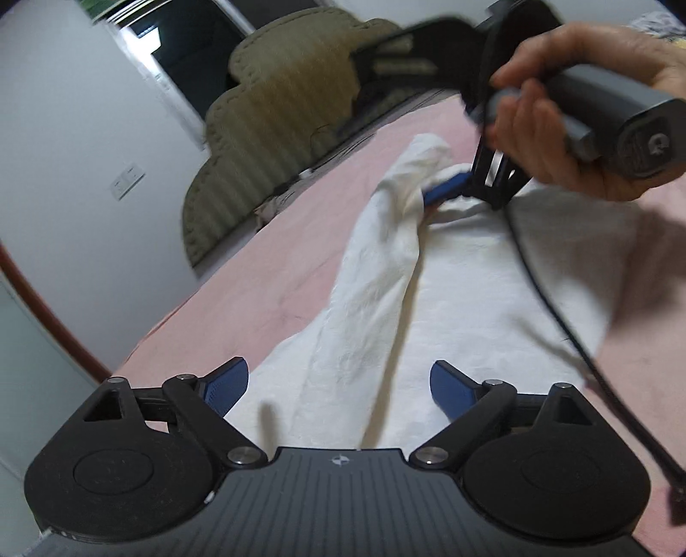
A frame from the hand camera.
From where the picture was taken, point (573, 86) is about eleven centimetres away.
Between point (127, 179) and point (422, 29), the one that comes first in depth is point (422, 29).
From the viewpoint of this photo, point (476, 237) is twenty-three centimetres away.
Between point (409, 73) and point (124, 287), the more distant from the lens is point (124, 287).
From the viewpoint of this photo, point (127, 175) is one hundred twenty-two centimetres away.
